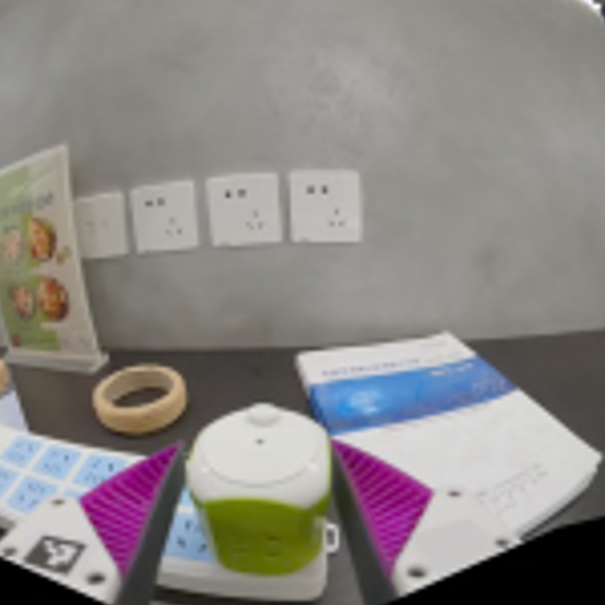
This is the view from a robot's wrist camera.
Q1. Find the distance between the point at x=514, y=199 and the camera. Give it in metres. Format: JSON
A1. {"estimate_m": 0.424}

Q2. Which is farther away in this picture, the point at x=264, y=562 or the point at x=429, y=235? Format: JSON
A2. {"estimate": "point at x=429, y=235"}

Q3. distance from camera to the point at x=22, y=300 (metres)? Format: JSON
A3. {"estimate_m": 0.398}

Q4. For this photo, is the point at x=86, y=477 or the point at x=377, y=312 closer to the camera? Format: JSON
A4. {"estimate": "point at x=86, y=477"}

